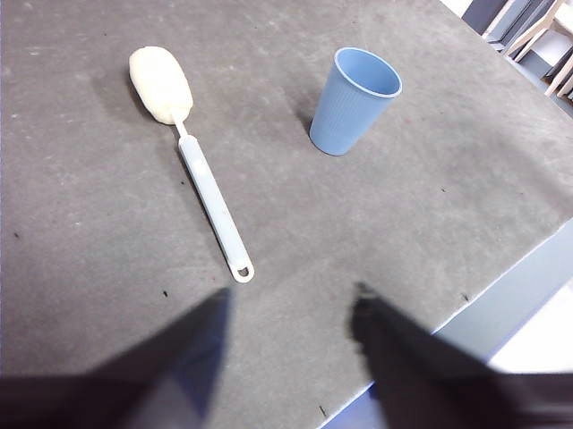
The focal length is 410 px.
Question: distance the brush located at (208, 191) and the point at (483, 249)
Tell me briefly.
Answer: Approximately 0.347 m.

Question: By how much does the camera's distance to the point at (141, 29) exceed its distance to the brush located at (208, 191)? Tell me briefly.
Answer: Depth difference is 0.133 m.

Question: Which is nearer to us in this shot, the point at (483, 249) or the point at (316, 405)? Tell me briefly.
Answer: The point at (316, 405).

